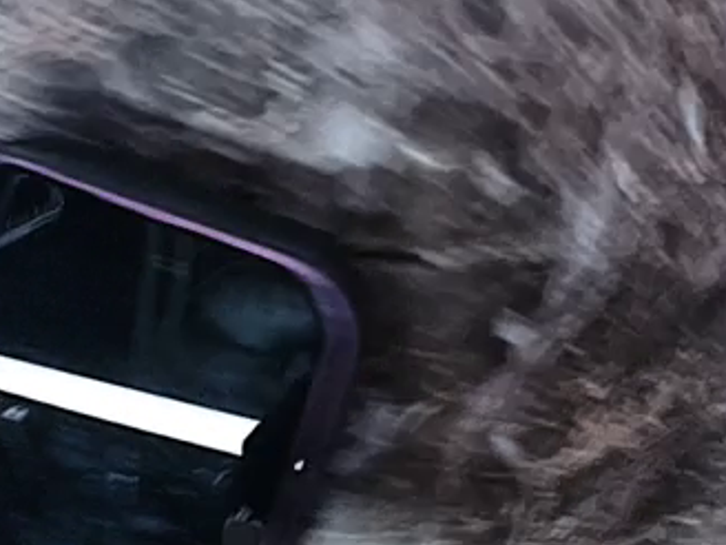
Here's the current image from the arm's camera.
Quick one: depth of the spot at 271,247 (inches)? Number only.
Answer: 4.2
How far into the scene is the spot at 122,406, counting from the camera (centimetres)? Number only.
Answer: 11.6
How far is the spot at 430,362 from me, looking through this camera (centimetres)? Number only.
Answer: 11.6
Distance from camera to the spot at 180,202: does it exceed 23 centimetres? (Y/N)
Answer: N.
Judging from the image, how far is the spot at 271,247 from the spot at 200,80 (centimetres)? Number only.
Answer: 3.0
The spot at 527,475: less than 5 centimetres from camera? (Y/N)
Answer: N.
